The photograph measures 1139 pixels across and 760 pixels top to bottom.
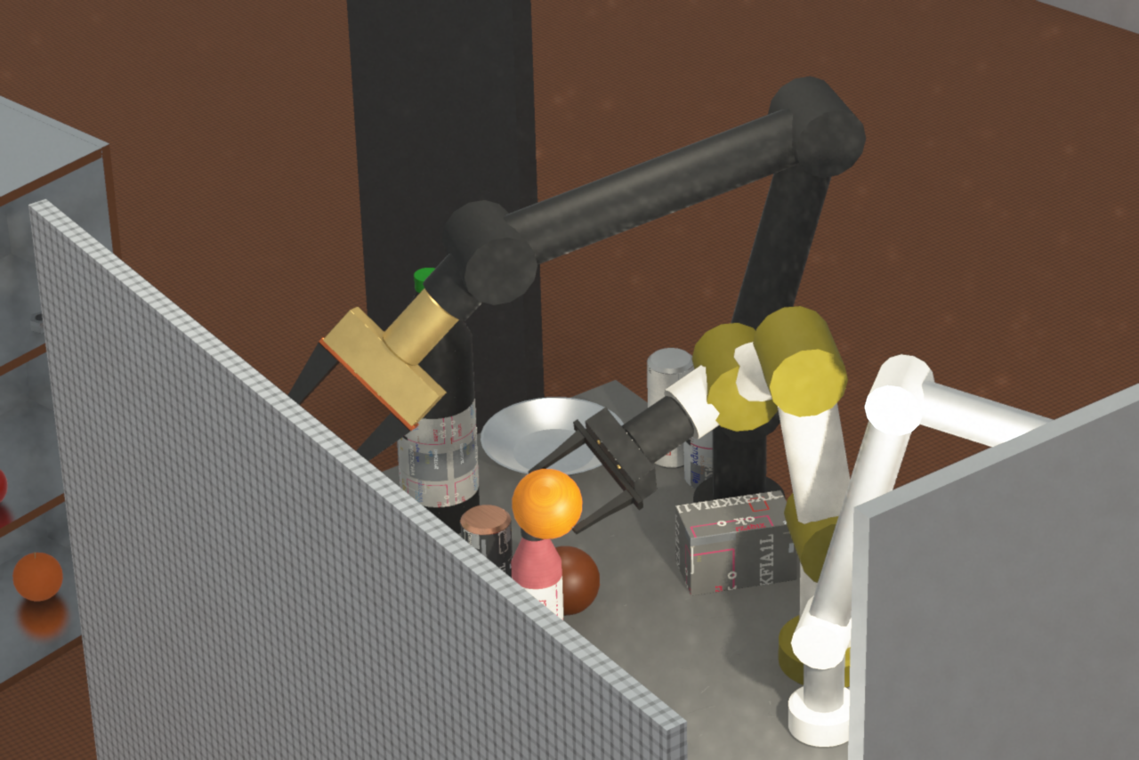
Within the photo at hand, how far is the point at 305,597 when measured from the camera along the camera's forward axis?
3.187 meters

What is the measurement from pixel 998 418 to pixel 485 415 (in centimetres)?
234.7

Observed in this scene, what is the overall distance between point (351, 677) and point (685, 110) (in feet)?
11.773

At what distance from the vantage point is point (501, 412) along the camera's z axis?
154.74 inches

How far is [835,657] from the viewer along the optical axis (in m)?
3.359

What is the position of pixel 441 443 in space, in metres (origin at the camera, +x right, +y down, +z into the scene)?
(-0.140, 0.070, 3.695)

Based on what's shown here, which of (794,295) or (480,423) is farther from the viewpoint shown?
(480,423)

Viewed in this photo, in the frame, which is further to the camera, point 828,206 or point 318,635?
point 828,206

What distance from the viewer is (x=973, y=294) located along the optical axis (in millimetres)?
5998

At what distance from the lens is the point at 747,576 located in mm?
3653

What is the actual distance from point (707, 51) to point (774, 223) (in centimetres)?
332.2

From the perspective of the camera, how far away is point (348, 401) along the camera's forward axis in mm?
5744

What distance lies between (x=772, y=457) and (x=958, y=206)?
3.032 feet

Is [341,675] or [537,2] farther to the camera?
[537,2]

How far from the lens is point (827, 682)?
339.2 cm

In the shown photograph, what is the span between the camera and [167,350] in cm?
326.9

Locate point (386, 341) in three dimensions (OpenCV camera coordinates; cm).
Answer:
(-18.9, -4.0, 349.3)

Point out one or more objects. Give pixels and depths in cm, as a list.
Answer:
- plate (539, 434): 392.6 cm
